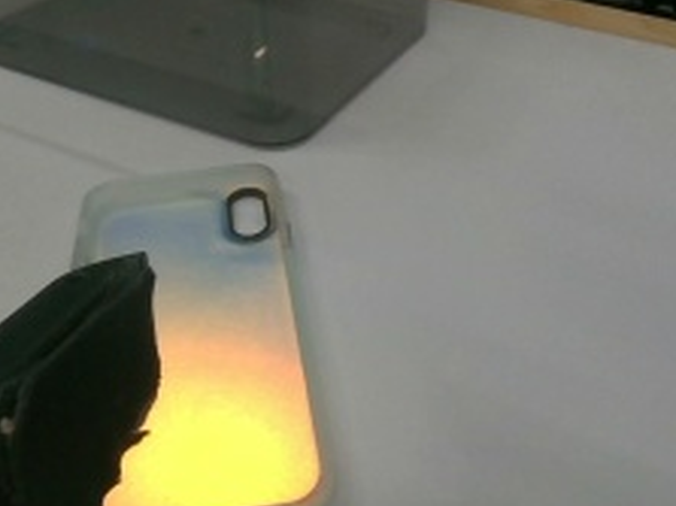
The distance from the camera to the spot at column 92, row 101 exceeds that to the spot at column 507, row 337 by 11.2 centimeters.
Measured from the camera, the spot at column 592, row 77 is 34.5 centimeters away.
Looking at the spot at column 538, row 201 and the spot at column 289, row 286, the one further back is the spot at column 538, row 201.
